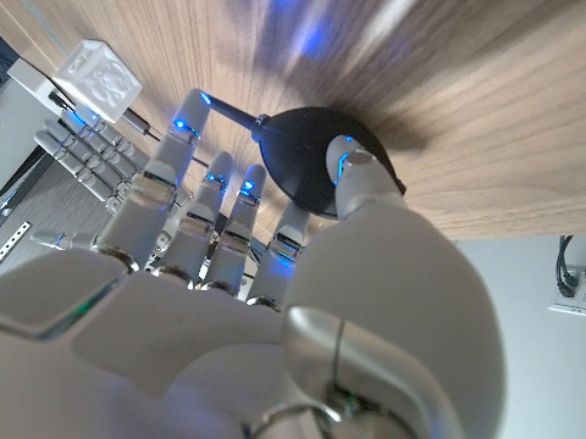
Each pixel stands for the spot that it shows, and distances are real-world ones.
the point at (388, 100) / the point at (474, 79) distance ... 37mm
depth at the point at (474, 79) ... 112mm
the point at (292, 132) ↔ the point at (570, 160) distance ... 115mm
sensor-to-point at (396, 33) distance ... 111mm
the point at (388, 100) range from camera ... 142mm
greater camera distance (the point at (292, 132), the point at (121, 111)) ... the point at (121, 111)
